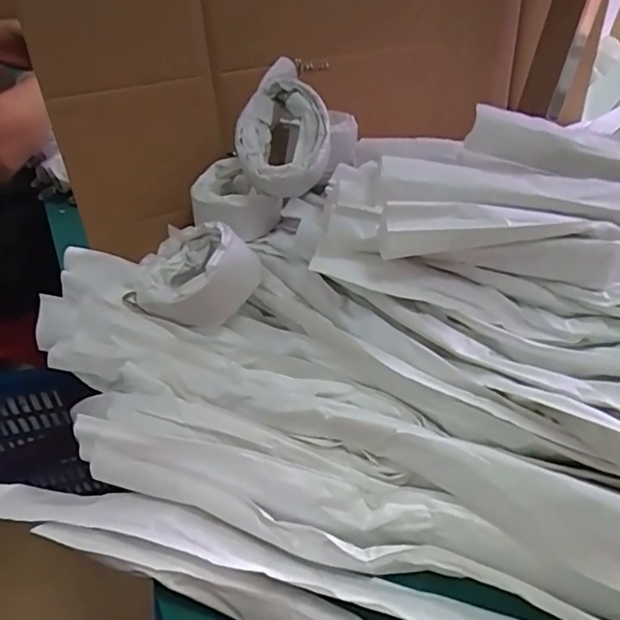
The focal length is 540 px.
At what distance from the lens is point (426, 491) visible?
38.7cm

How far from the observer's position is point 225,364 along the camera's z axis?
0.448 metres

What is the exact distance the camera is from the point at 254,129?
1.617 ft

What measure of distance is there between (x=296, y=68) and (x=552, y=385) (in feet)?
1.187

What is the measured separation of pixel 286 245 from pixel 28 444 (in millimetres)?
823

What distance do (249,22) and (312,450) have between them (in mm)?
453

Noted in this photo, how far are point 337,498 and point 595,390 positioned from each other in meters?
0.195

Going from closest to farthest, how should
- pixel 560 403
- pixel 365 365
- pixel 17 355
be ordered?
pixel 560 403
pixel 365 365
pixel 17 355

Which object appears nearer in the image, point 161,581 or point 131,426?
point 161,581

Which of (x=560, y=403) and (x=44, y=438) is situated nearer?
(x=560, y=403)

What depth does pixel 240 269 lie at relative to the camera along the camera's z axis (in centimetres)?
46.6

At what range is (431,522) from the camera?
373mm

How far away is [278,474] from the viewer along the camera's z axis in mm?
395

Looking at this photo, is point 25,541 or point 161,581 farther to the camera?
point 25,541

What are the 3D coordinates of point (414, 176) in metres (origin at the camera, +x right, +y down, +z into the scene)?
(0.082, -0.105, 0.422)

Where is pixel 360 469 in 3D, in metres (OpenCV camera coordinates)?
(0.038, 0.120, 0.404)

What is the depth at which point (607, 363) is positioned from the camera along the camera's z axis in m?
0.393

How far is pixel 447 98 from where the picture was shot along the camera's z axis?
2.363 ft

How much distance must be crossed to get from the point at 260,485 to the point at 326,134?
305 millimetres

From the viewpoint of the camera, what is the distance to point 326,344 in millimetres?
455

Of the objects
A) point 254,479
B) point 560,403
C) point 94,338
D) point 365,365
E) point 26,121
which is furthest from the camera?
point 26,121

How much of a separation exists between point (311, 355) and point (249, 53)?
0.379 meters

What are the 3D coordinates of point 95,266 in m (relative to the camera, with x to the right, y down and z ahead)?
(-0.232, -0.047, 0.579)
